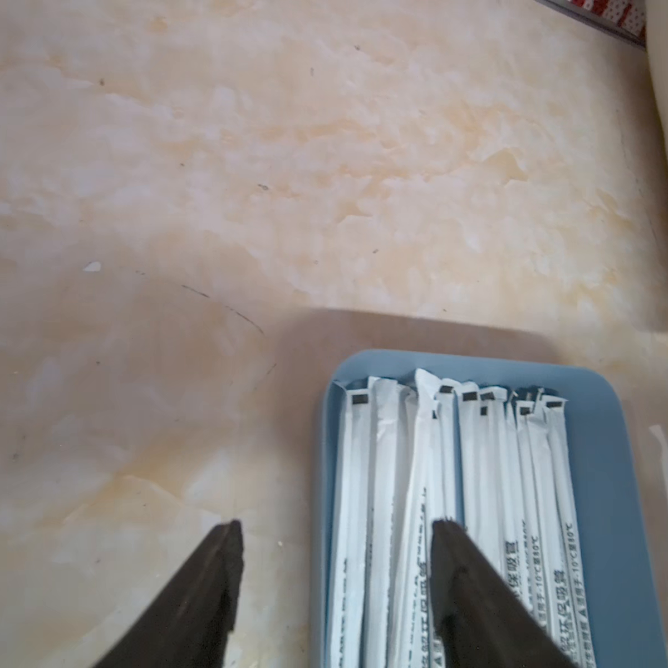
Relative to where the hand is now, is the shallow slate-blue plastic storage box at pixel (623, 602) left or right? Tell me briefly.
I'm going with right.

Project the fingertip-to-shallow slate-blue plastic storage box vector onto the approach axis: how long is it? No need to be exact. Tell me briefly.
57 millimeters in the pointing direction.

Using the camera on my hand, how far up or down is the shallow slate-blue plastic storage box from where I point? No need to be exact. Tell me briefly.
128 millimeters down relative to the gripper axis.

